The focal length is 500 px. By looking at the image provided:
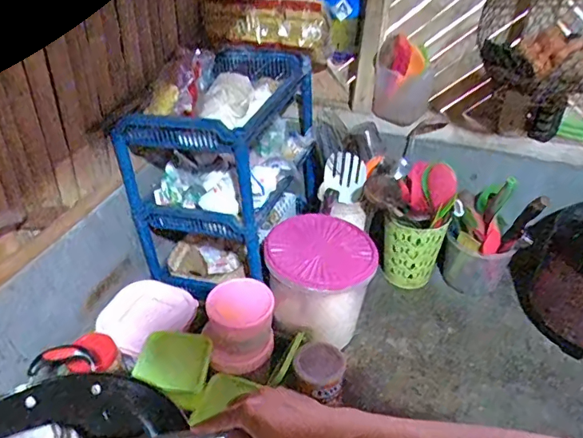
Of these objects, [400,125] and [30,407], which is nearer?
[30,407]

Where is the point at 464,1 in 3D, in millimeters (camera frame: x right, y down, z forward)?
(394, -494, 1137)

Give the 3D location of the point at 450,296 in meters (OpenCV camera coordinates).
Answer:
(0.350, 0.172, 1.100)

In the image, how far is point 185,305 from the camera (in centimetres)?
94.1

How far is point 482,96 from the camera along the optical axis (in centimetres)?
103.1

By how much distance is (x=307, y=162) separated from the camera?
3.826 feet

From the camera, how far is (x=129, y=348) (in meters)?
0.87

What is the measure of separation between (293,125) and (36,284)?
0.65 meters

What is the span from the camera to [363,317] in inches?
39.56

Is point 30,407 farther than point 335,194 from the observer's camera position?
No

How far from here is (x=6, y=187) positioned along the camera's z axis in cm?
69.2

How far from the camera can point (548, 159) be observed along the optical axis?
1.02m

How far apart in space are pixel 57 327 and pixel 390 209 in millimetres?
637

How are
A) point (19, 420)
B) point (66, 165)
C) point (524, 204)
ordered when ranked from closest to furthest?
point (19, 420) < point (66, 165) < point (524, 204)

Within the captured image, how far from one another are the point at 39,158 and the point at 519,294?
3.072 ft

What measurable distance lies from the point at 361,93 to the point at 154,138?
49.6 cm

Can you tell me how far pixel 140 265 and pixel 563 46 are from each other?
876 millimetres

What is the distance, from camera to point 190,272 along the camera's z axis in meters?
1.07

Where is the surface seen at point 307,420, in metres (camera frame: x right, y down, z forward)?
(0.015, 0.182, 0.451)

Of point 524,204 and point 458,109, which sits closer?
point 524,204

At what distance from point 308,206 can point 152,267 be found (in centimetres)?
40.7

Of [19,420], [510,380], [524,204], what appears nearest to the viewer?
[19,420]

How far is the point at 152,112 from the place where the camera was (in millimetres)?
856
